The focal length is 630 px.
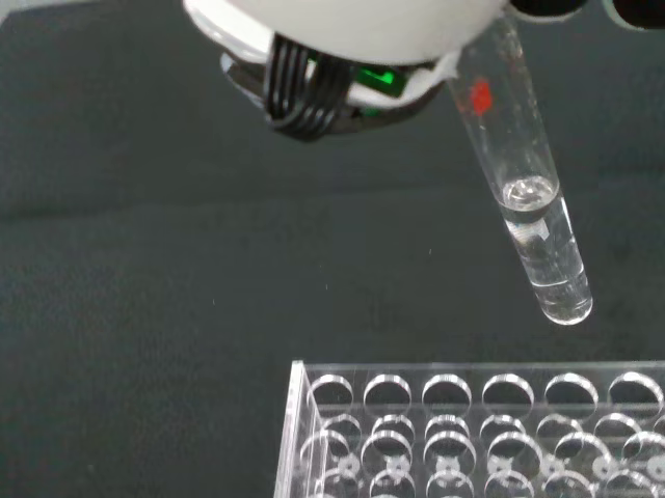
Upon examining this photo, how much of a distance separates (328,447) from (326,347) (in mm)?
98

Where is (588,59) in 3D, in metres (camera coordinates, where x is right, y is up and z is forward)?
(0.203, 0.153, 0.514)

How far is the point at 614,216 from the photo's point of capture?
1.320 feet

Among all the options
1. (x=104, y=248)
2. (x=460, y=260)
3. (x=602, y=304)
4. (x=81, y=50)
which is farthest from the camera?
(x=81, y=50)

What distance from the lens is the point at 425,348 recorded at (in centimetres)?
35.6

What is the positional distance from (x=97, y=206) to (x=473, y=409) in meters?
0.333

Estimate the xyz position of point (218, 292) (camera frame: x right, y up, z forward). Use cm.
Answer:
(-7.5, -2.7, 40.4)

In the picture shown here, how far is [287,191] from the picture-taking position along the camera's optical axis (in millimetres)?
459

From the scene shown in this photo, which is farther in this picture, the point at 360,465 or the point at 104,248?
the point at 104,248

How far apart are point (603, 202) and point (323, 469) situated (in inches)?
10.18

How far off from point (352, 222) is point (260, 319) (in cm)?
9.4

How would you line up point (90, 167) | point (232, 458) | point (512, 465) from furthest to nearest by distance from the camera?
point (90, 167) → point (232, 458) → point (512, 465)

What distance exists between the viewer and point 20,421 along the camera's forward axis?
0.361m

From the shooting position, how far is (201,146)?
50.8cm

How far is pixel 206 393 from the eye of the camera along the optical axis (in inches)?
14.01

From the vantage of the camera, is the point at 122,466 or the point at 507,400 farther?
the point at 122,466

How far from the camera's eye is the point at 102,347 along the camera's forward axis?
38.8cm

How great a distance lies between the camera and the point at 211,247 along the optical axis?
16.99 inches

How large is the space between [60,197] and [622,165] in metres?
0.407

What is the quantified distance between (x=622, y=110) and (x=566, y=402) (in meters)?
0.290

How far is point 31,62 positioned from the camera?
25.04 inches

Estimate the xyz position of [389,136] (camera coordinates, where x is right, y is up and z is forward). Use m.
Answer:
(0.041, 0.087, 0.484)
